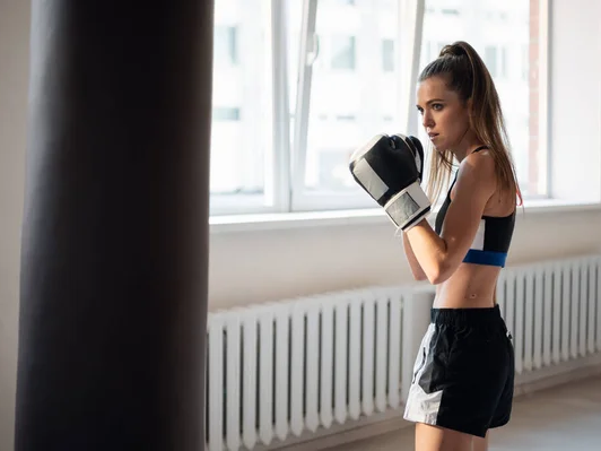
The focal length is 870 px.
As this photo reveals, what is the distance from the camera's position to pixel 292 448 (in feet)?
11.3

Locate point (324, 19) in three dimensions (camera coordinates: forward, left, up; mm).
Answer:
(3777, -105, 888)

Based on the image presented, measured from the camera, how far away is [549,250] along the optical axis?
4.64m

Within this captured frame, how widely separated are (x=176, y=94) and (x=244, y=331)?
178 centimetres

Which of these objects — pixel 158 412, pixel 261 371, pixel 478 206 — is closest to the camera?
pixel 158 412

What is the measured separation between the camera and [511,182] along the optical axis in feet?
6.75

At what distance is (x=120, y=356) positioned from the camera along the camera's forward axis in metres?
1.45

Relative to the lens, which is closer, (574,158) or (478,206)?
(478,206)

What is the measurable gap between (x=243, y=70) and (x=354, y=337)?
1175 mm

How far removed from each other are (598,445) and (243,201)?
1.77 meters

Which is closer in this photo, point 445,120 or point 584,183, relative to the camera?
point 445,120

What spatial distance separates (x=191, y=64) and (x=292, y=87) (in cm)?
224

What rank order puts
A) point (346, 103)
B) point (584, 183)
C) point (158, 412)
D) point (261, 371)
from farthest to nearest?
point (584, 183) > point (346, 103) > point (261, 371) > point (158, 412)

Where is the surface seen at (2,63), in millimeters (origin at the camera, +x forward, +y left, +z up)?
(2602, 886, 481)

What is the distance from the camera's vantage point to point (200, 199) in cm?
153

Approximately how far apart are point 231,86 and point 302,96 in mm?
318

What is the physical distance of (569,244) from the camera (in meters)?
4.75

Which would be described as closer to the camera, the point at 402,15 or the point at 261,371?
the point at 261,371

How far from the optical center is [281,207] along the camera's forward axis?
3.69m

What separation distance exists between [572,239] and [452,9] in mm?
1408

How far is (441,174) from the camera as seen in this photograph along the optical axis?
231 cm

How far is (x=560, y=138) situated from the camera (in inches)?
198

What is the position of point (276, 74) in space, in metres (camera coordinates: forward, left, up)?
(3.62, 0.10, 0.63)
